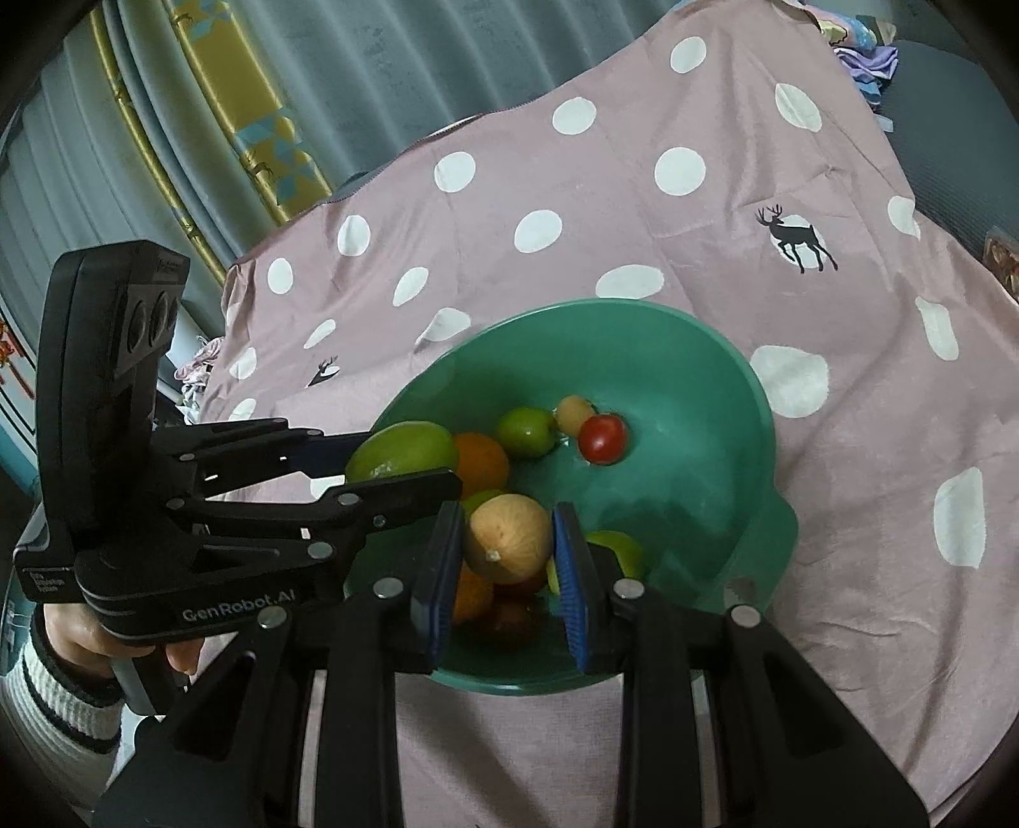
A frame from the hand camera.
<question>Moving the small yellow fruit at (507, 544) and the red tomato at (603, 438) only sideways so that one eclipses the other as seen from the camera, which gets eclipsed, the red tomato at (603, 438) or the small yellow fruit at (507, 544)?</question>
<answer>the red tomato</answer>
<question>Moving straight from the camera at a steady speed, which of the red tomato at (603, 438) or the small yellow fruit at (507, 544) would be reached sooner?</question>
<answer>the small yellow fruit</answer>
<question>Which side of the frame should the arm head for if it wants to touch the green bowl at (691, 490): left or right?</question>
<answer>right</answer>
